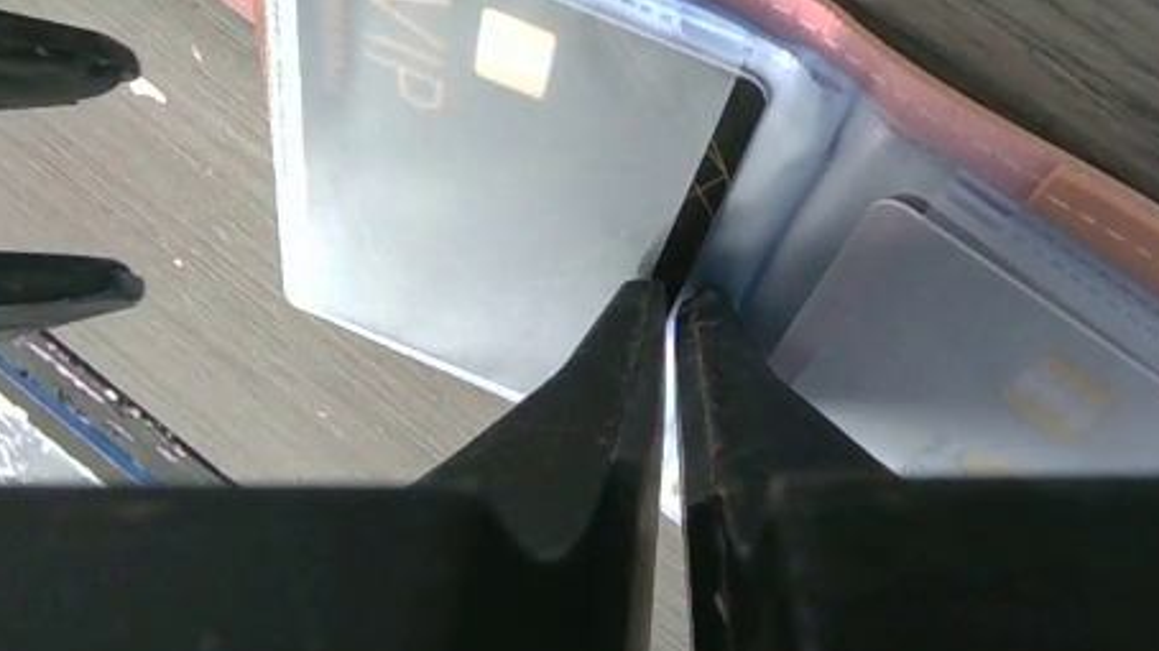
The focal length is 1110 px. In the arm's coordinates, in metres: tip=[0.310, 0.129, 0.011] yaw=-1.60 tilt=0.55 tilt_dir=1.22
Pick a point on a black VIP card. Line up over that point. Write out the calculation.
Black VIP card: at (509, 121)
Going straight down, the gripper lands at: (685, 282)
Gap right in the picture: about -0.016 m
Gap up in the picture: about 0.032 m
Picture right, in the arm's axes = (cos(yaw), sin(yaw)) = (cos(-1.60), sin(-1.60)) = (-0.029, -1.000)
Picture up, in the arm's axes = (-sin(yaw), cos(yaw)) = (1.000, -0.029)
Move = gap right * picture right + gap up * picture up = -0.016 * (-0.029, -1.000) + 0.032 * (1.000, -0.029) = (0.032, 0.015) m
Target = tip + move = (0.310, 0.129) + (0.032, 0.015) = (0.342, 0.144) m
Distance to move = sqrt(0.032^2 + 0.015^2) = 0.035 m
Lined up before the move (within 0.02 m)? 0.035 >= 0.02, so no
